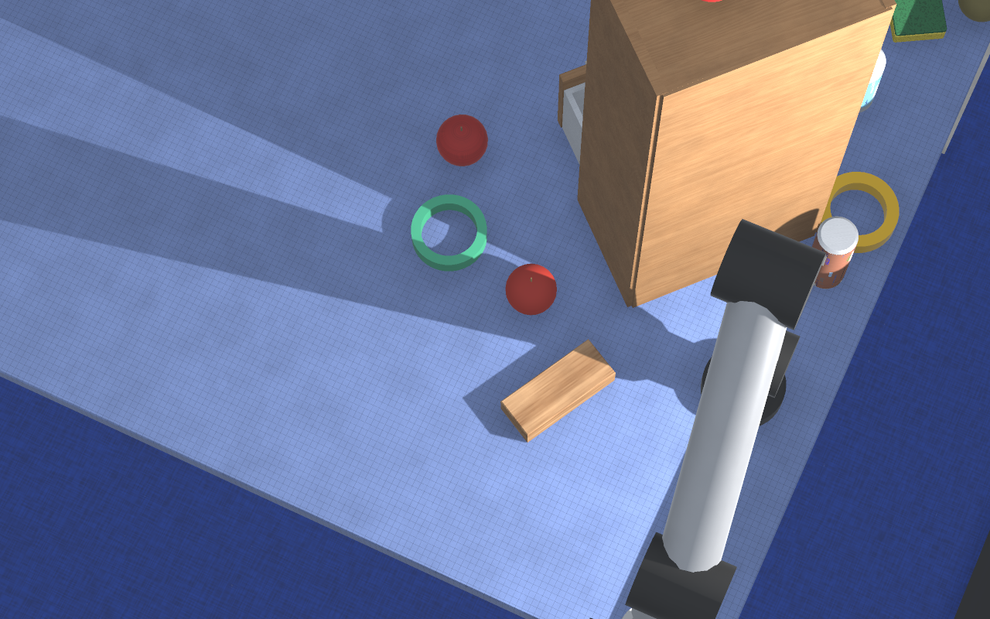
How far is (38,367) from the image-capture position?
2886 mm

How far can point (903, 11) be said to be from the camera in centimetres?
302.3

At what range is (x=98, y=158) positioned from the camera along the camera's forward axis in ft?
9.80

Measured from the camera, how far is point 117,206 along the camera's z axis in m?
2.96

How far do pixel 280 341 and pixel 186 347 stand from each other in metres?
0.12

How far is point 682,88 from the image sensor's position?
229.7 centimetres

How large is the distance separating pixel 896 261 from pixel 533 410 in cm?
124.8

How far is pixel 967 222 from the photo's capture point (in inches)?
152.92

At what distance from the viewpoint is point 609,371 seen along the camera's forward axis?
2842mm

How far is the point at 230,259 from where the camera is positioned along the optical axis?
2936 millimetres

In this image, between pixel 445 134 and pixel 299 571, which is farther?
pixel 299 571

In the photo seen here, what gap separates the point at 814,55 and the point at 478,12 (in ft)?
2.64

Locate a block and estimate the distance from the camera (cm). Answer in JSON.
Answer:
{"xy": [558, 391], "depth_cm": 283.3}

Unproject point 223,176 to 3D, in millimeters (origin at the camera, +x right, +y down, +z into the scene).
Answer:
(-372, -182, 2977)

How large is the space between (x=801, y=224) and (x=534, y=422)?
44.0 cm

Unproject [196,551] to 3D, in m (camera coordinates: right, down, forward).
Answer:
(-0.507, 0.410, 3.693)

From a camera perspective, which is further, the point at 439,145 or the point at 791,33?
the point at 439,145

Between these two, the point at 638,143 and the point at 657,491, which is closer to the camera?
the point at 638,143
